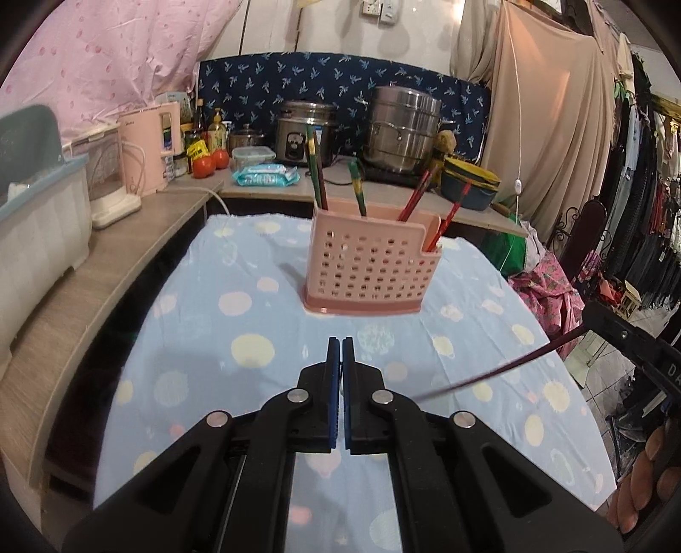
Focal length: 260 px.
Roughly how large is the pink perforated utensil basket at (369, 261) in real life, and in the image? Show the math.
Real size ≈ 15.9 cm
Edges: (367, 314), (380, 204)
Size in the image = √((380 − 367)² + (314 − 204)²) = 111 px
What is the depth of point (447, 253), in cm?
58.6
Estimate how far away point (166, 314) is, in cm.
30.3
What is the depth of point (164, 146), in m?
0.54
